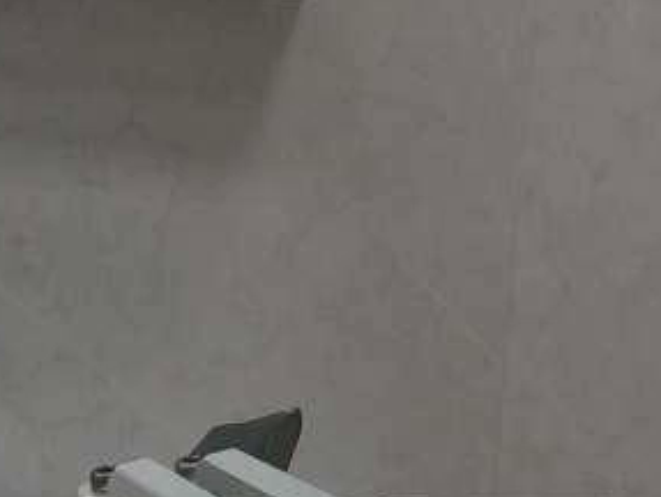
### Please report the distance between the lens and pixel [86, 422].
around 0.646 m

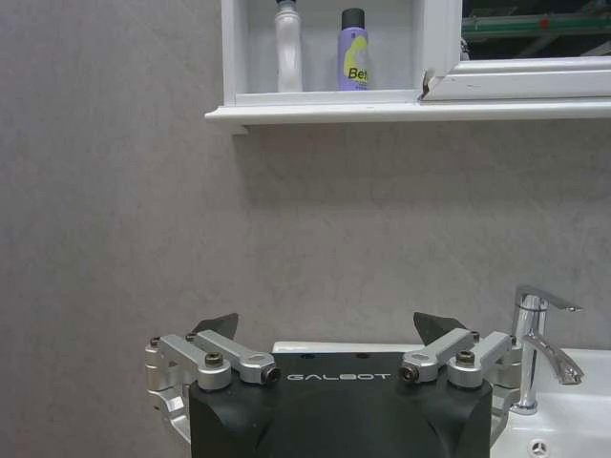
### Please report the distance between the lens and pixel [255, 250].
around 0.655 m

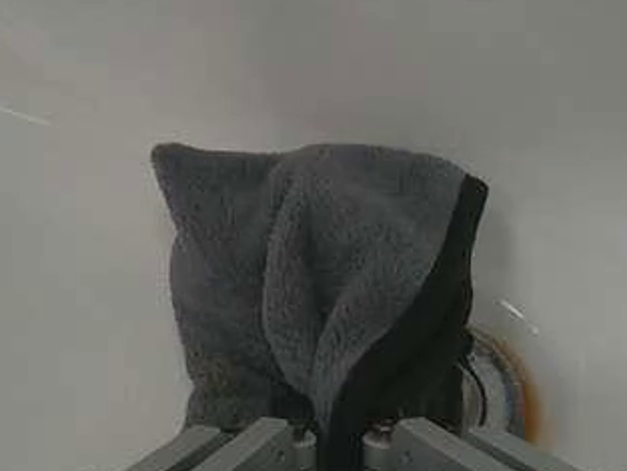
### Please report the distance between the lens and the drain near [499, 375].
around 0.243 m

